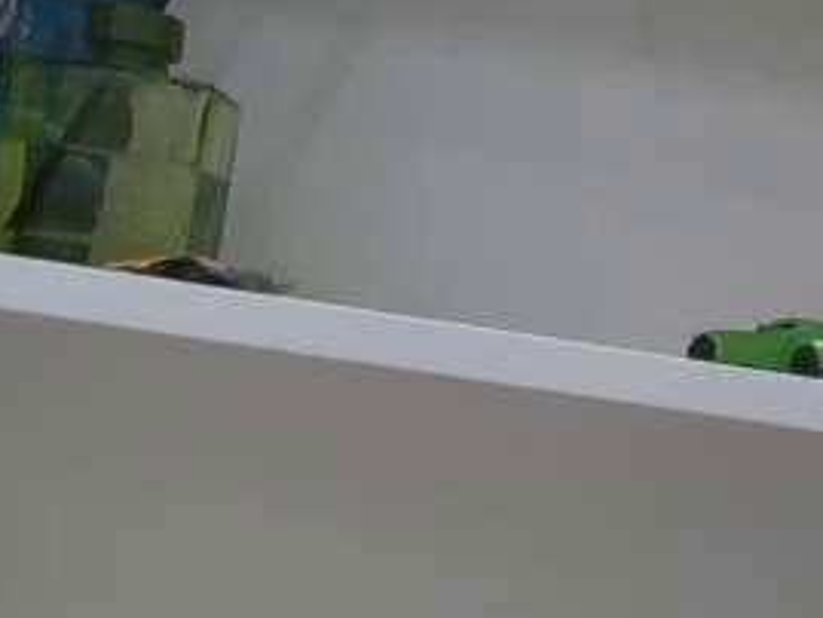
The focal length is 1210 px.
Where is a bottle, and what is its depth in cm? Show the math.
Location: (114, 151)
Edges: (0, 116), (233, 154)
Apparent span = sqrt((233 - 0)^2 + (154 - 116)^2) = 236 px
Real span ≈ 9.5 cm
Depth = focal length * real span / apparent span = 1210 * 9.5 / 236 = 48.7 cm
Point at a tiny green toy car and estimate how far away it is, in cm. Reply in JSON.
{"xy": [815, 350], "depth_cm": 46.2}
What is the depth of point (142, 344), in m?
0.639
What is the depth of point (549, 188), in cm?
64.7
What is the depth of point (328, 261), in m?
0.640
